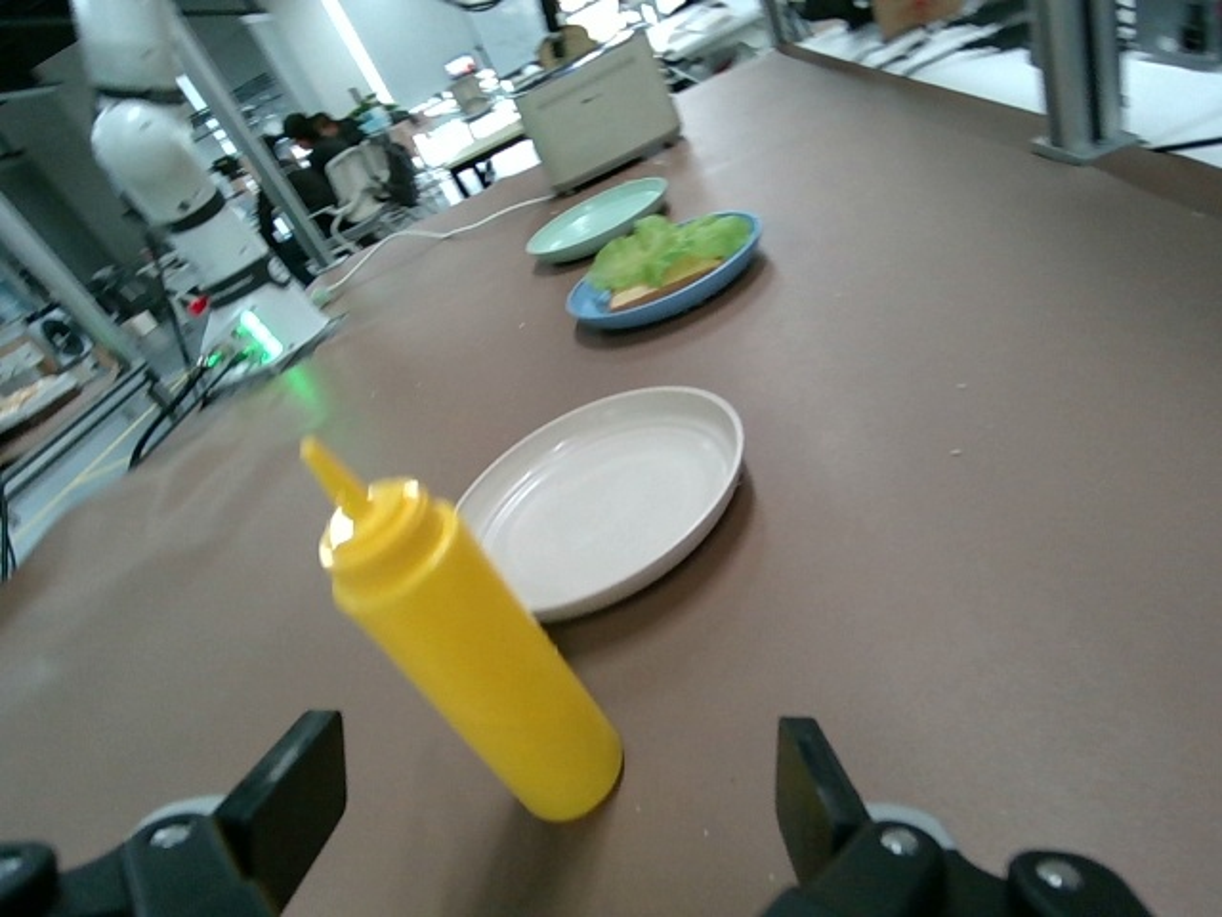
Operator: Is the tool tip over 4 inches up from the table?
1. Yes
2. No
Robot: 1.
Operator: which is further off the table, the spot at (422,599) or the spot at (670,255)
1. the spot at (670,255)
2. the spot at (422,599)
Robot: 2.
